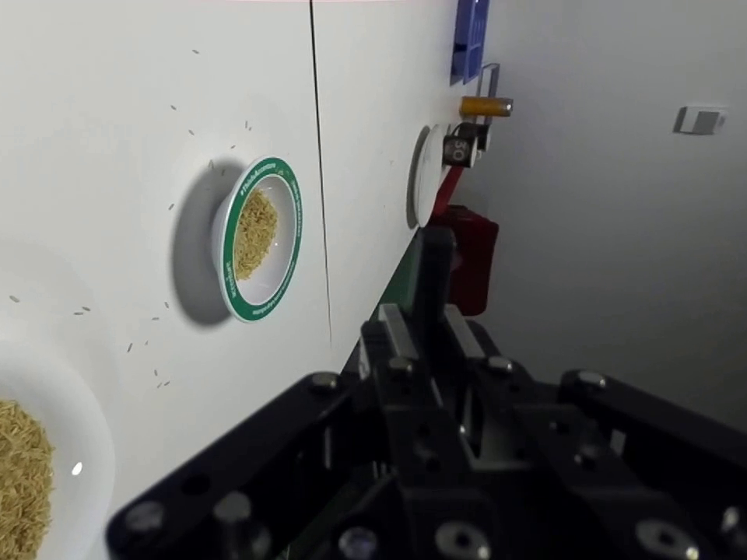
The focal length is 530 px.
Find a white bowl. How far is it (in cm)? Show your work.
Location: (271, 181)
Opposite edges: (256, 159), (256, 320)
Apparent size = 320 - 159 = 161 px
Real size: about 16.1 cm
Depth = focal length * real size / apparent size = 530 * 16.1 / 161 = 53.0 cm
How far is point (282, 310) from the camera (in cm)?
69.9
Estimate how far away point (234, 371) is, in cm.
60.9
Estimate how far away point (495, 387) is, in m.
0.118
